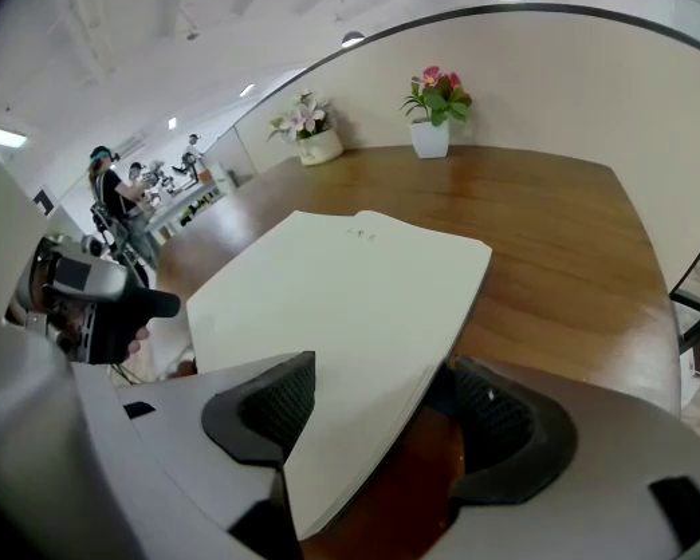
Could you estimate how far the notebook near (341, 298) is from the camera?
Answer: approximately 15.5 cm
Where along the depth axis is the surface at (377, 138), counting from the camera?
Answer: approximately 44.4 cm
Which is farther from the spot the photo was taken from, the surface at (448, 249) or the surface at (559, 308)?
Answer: the surface at (448, 249)
